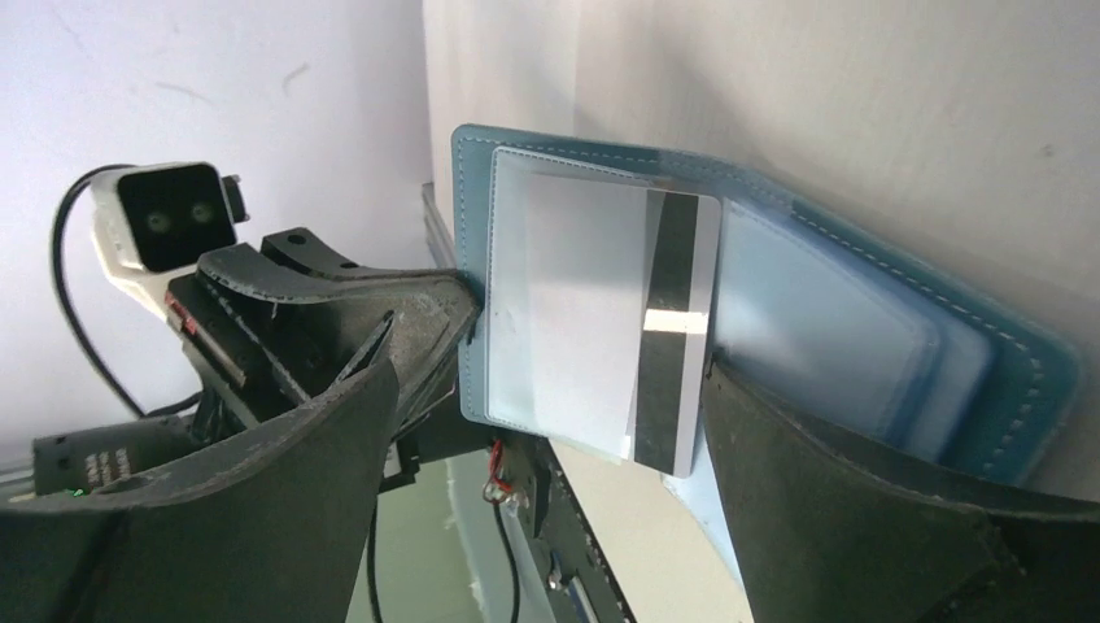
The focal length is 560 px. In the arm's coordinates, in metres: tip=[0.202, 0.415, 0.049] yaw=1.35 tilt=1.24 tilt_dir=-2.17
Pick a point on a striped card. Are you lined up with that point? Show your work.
Striped card: pixel (590, 299)
Spot straight below the gripper: (619, 359)
Gap right in the picture ≈ -0.010 m
Gap up in the picture ≈ 0.014 m
Picture right, in the arm's axes = (cos(yaw), sin(yaw)) = (cos(1.35), sin(1.35)) = (0.219, 0.976)
Picture up, in the arm's axes = (-sin(yaw), cos(yaw)) = (-0.976, 0.219)
Move = gap right × picture right + gap up × picture up = -0.010 × (0.219, 0.976) + 0.014 × (-0.976, 0.219) = (-0.016, -0.007) m
New position = tip + move = (0.202, 0.415) + (-0.016, -0.007) = (0.186, 0.408) m
Length of the move = √((-0.016)² + (-0.007)²) = 0.017 m
Lined up (within 0.02 m)? 0.017 < 0.02, so yes
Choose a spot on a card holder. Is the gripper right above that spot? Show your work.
Card holder: pixel (1025, 377)
Spot straight below the gripper: (619, 359)
Gap right in the picture ≈ 0.078 m
Gap up in the picture ≈ 0.042 m (measured in the arm's xy plane; from this camera angle, the point appears below the landing spot)
Picture right, in the arm's axes = (cos(yaw), sin(yaw)) = (cos(1.35), sin(1.35)) = (0.219, 0.976)
Picture up, in the arm's axes = (-sin(yaw), cos(yaw)) = (-0.976, 0.219)
Move = gap right × picture right + gap up × picture up = 0.078 × (0.219, 0.976) + 0.042 × (-0.976, 0.219) = (-0.024, 0.085) m
New position = tip + move = (0.202, 0.415) + (-0.024, 0.085) = (0.178, 0.500) m
Length of the move = √((-0.024)² + 0.085²) = 0.088 m
Lined up (within 0.02 m)? 0.088 ≥ 0.02, so no
